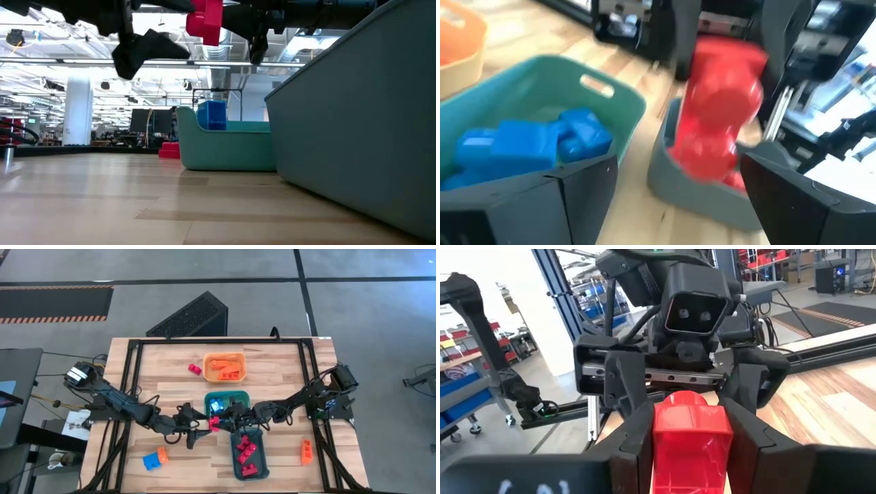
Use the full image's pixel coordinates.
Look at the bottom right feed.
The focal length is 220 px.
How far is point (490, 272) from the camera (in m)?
3.44
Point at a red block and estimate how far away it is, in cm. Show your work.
Position in the image: (693, 434)
Edges: (653, 441), (731, 442)
Apparent size = sqrt((731 - 653)^2 + (442 - 441)^2) = 78 px
Actual size: about 2.9 cm
Distance from the camera = focal length * actual size / apparent size = 220 * 2.9 / 78 = 8.2 cm
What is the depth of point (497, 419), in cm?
307.3
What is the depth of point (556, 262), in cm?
45.6
